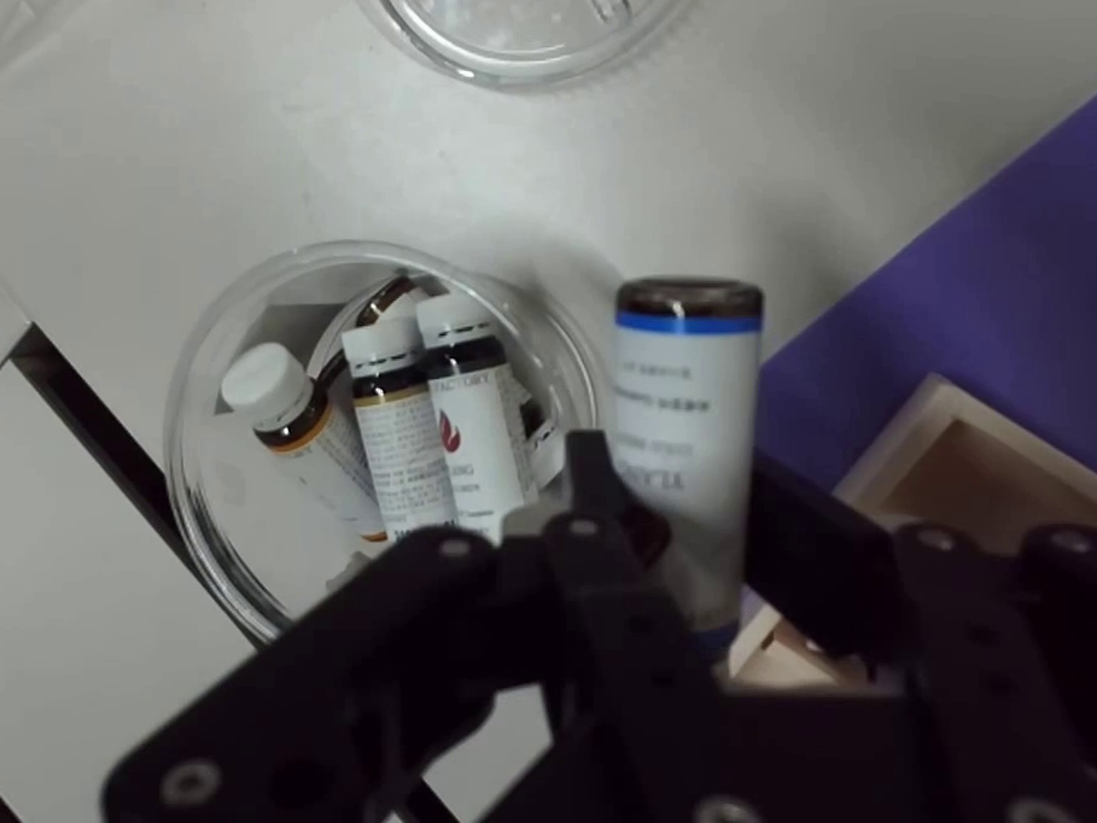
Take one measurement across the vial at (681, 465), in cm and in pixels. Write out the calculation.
True size ~ 2.2 cm
Endpoints: (615, 461), (749, 470)
Size in pixels = sqrt((749 - 615)**2 + (470 - 461)**2) = 134 px
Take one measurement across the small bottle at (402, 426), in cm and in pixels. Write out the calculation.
True size ~ 2.2 cm
Endpoints: (361, 435), (434, 420)
Size in pixels = sqrt((434 - 361)**2 + (435 - 420)**2) = 75 px
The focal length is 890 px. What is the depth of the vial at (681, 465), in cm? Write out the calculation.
Distance = focal length * true size / size in pixels = 890 * 2.2 / 134 = 14.6 cm
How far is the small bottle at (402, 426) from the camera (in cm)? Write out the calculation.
Distance = focal length * true size / size in pixels = 890 * 2.2 / 75 = 26.1 cm
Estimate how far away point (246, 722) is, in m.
0.088
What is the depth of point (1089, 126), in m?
0.234
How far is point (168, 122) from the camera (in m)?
0.309
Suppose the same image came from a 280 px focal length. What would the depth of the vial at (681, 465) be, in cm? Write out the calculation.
Distance = focal length * true size / size in pixels = 280 * 2.2 / 134 = 4.6 cm
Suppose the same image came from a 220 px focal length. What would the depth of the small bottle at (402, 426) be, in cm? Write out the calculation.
Distance = focal length * true size / size in pixels = 220 * 2.2 / 75 = 6.5 cm
